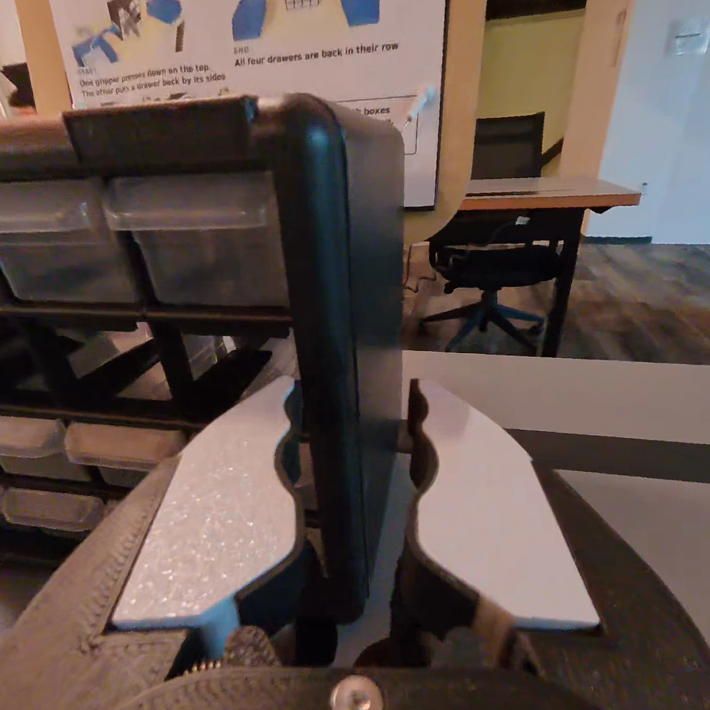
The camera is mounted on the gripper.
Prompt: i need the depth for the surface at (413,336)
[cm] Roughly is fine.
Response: The z-distance from the camera to the surface at (413,336) is 237 cm.

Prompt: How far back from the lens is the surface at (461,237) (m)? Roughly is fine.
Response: The z-distance from the camera to the surface at (461,237) is 1.58 m.

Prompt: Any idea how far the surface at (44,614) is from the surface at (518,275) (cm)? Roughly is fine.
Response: The straight-line distance between the surface at (44,614) and the surface at (518,275) is 192 cm.

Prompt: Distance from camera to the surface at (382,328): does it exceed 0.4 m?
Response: No.

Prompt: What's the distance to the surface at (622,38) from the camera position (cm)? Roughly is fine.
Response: In this image, the depth of the surface at (622,38) is roughly 367 cm.

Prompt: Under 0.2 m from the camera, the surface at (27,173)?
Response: Yes.

